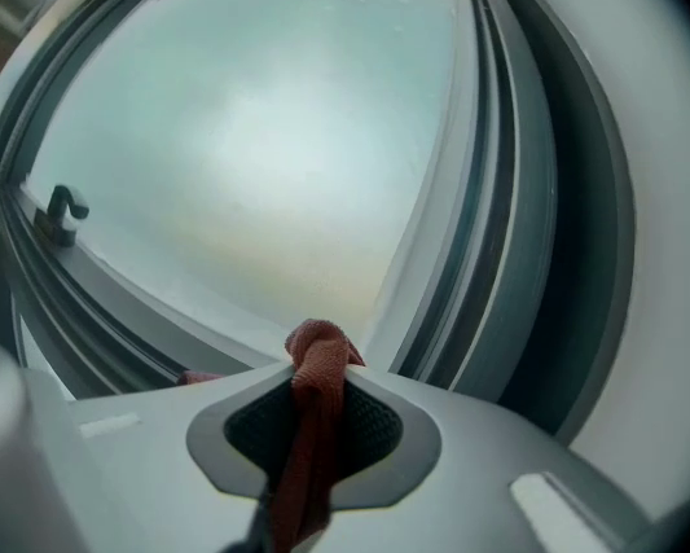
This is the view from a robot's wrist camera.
**Based on this photo, what's the distance between the spot at pixel (389, 145) and the spot at pixel (321, 408) in centimeters?**
18.3 cm

**Can you tell me whether the spot at pixel (209, 146) or the spot at pixel (321, 408) is closer to the camera?**
The spot at pixel (321, 408)

**Please tell me the depth of the spot at pixel (389, 145) as seen from the camera. Give it in centimeters.**
14.1 cm

